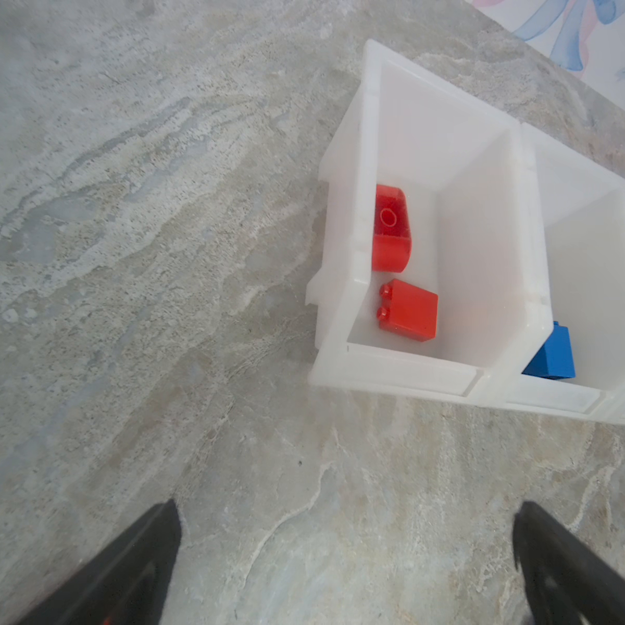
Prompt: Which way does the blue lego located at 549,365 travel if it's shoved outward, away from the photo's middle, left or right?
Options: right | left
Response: right

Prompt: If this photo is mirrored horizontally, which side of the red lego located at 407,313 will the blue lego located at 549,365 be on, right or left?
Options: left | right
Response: left

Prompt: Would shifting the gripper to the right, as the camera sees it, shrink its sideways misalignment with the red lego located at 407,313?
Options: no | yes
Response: yes

